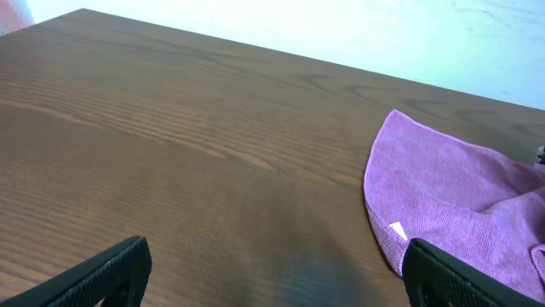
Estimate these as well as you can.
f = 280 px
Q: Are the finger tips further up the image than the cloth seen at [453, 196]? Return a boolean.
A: False
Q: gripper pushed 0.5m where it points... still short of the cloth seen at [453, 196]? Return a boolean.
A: False
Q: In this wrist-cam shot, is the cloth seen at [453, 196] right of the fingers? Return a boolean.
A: True
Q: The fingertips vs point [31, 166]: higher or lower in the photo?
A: Lower
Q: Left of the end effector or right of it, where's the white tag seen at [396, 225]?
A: right
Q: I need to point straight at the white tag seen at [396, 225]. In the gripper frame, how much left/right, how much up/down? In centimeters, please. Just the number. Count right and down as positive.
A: [12.7, 12.1]
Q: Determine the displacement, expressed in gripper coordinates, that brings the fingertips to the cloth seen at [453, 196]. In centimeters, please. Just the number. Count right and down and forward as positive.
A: [22.0, 12.3, 20.9]
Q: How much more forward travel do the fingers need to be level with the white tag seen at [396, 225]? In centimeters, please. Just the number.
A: 15.5
